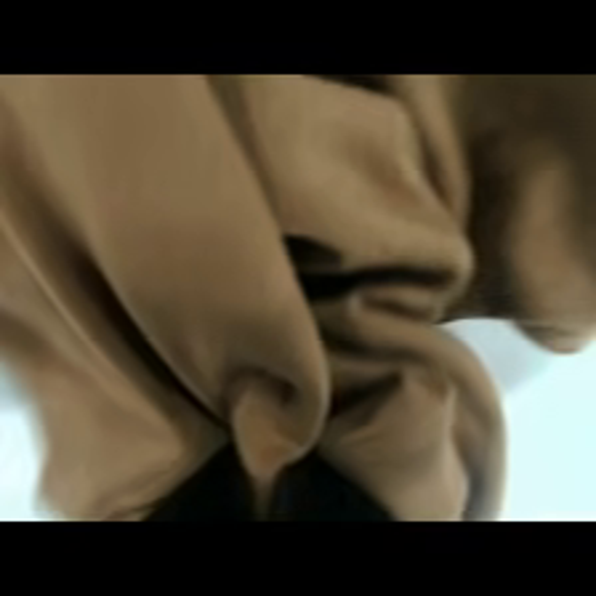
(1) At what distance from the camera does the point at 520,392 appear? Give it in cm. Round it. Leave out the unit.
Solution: 21
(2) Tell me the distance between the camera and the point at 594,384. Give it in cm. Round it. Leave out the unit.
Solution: 20
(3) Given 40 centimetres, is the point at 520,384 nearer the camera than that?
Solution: Yes
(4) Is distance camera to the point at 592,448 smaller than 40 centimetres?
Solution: Yes
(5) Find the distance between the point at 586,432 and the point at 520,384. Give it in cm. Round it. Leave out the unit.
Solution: 3
